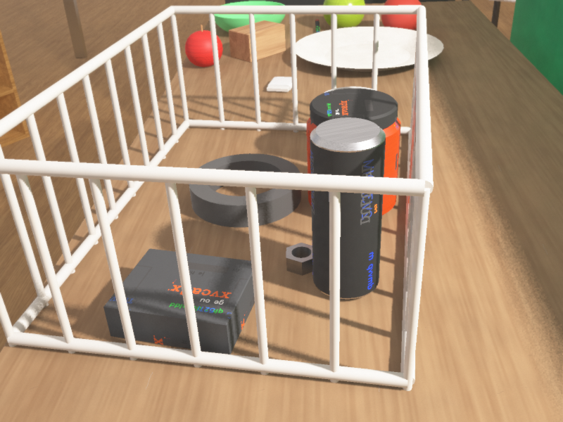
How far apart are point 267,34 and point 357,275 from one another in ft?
2.18

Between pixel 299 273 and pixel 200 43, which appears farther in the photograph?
pixel 200 43

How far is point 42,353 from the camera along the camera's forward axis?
0.44m

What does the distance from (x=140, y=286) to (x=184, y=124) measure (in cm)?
35.8

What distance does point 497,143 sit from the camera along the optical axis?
28.04 inches

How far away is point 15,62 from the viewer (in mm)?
3342

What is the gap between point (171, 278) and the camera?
18.24 inches

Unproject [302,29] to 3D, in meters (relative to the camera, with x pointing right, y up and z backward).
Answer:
(0.040, 0.355, -1.194)

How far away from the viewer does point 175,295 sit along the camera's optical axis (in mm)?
446

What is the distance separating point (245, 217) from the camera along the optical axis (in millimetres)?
572

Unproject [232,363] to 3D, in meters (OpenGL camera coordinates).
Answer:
(-0.033, -0.103, -0.413)

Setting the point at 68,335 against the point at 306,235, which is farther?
the point at 306,235

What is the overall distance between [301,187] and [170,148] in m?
0.42

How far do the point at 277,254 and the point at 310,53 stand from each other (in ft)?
1.85

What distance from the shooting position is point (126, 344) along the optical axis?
431 mm

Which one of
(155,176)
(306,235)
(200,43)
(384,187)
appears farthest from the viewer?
(200,43)

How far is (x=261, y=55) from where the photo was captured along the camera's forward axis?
3.387ft

